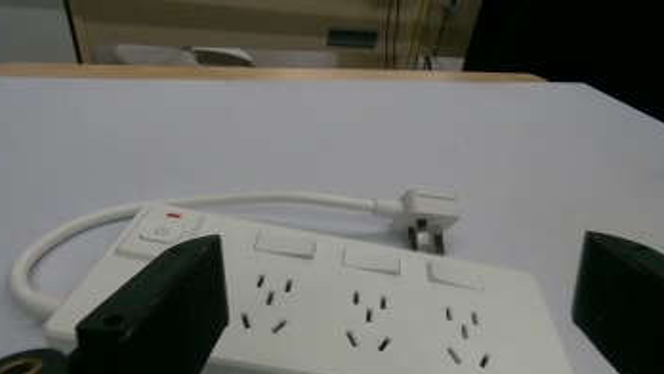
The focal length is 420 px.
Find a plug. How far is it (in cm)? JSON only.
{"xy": [430, 214], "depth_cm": 24.9}
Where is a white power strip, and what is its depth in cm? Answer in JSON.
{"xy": [380, 334], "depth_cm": 17.8}
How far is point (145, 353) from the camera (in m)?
0.07
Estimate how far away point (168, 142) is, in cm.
31.7
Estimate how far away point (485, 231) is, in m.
0.30
